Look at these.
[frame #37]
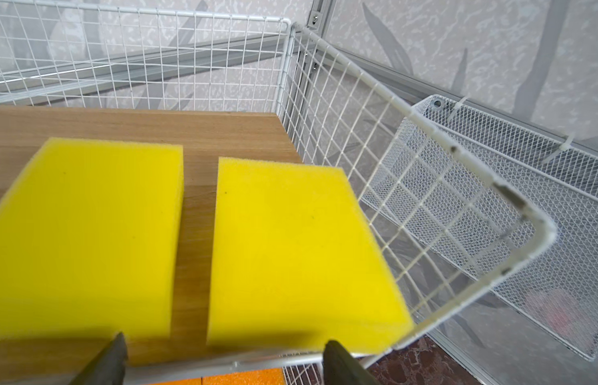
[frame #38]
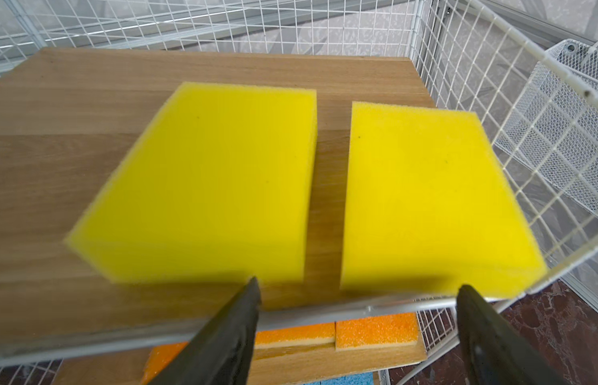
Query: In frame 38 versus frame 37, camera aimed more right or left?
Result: Left.
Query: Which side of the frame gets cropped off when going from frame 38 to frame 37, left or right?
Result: Left.
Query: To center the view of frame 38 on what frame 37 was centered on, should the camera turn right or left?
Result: Right.
